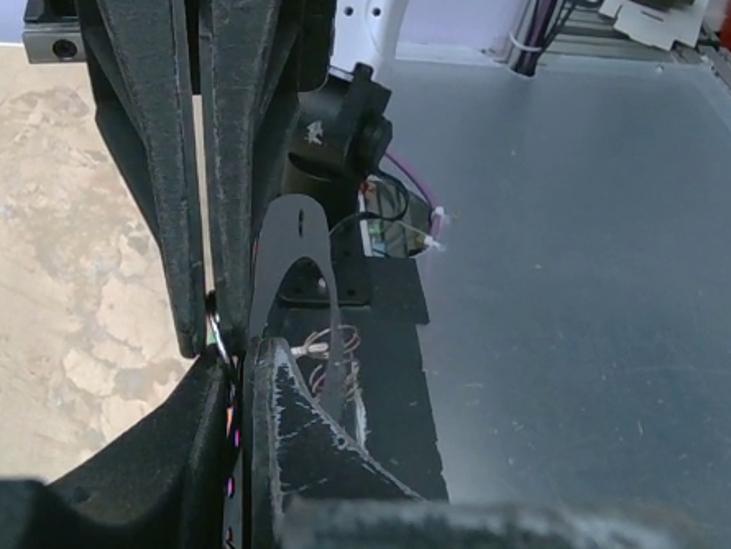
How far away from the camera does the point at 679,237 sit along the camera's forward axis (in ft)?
2.168

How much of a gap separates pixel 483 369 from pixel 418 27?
44.2cm

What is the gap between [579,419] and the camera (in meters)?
0.507

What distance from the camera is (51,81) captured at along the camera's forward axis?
657 millimetres

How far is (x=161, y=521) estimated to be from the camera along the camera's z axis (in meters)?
0.061

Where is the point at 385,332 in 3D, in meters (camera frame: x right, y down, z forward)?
(0.013, 0.042, 0.522)

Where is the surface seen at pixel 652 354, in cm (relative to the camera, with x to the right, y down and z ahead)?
(21.4, 5.9, 56.0)

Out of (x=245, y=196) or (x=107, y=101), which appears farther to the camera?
(x=107, y=101)

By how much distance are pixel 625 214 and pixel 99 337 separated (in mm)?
472

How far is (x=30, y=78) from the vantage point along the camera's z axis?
65.3 cm

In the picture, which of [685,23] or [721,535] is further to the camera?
[685,23]

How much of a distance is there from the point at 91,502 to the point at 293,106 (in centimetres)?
12.7

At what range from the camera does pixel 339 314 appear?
51.9 centimetres

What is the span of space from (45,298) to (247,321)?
417 mm

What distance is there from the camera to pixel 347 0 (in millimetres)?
458

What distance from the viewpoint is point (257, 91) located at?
0.409 ft

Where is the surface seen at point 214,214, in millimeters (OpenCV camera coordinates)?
(-27, -11, 125)

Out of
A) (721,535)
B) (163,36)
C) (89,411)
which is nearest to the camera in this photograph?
(163,36)

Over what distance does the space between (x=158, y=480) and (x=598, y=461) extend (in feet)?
1.498

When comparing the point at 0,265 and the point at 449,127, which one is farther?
the point at 449,127

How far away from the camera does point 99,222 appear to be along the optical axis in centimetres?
54.6

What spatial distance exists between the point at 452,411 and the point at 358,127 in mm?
201

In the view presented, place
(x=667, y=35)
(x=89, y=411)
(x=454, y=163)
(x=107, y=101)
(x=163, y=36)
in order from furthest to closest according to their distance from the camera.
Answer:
(x=667, y=35), (x=454, y=163), (x=89, y=411), (x=107, y=101), (x=163, y=36)
